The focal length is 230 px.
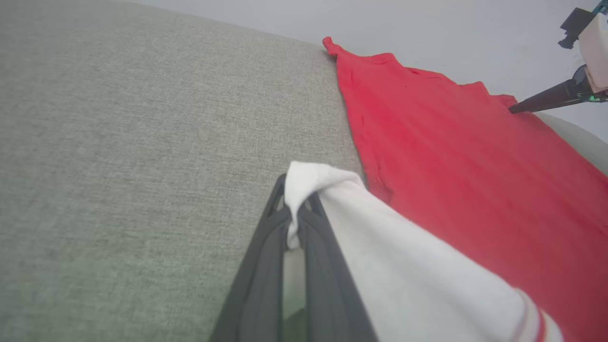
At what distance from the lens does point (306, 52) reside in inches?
11.44

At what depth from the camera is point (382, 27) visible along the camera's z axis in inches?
18.61

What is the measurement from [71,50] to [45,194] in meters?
0.15

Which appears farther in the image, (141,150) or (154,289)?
(141,150)

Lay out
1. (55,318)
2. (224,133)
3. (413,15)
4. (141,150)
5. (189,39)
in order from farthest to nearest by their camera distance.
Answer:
(413,15)
(189,39)
(224,133)
(141,150)
(55,318)

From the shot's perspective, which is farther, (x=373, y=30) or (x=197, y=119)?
(x=373, y=30)

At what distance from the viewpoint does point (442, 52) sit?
0.51 metres

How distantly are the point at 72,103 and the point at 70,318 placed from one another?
129 mm

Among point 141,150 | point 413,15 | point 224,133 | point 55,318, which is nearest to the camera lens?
point 55,318

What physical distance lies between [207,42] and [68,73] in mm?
126

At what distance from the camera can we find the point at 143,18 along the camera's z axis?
10.04 inches

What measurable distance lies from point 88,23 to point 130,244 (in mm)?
249

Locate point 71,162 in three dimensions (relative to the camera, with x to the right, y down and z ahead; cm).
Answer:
(-12.3, -0.1, 11.8)

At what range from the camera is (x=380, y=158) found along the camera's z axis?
0.573ft

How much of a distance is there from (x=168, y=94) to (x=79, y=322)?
14.2cm

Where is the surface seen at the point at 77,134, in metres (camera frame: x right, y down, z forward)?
(-0.130, -0.017, 0.129)

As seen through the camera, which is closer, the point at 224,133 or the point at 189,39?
the point at 224,133

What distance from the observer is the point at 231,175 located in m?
0.14

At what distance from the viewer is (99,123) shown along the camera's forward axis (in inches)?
5.42

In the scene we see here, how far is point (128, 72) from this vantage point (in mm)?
176

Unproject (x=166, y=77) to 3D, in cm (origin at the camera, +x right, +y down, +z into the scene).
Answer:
(-10.8, -6.9, 18.3)

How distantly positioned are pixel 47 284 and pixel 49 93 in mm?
128

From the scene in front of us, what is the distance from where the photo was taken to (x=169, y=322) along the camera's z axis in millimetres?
90
